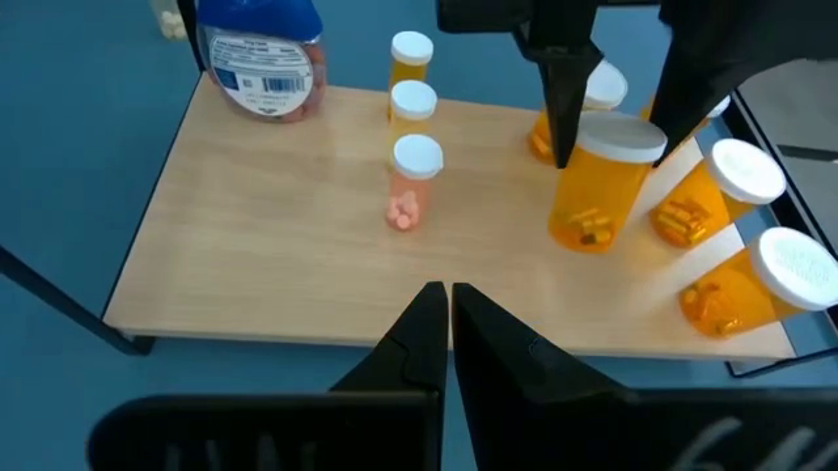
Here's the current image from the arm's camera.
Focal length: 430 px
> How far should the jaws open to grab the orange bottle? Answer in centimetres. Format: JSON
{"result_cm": 3.7}
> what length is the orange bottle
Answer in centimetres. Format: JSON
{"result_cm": 7.8}
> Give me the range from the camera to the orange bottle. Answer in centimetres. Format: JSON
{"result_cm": 20.9}
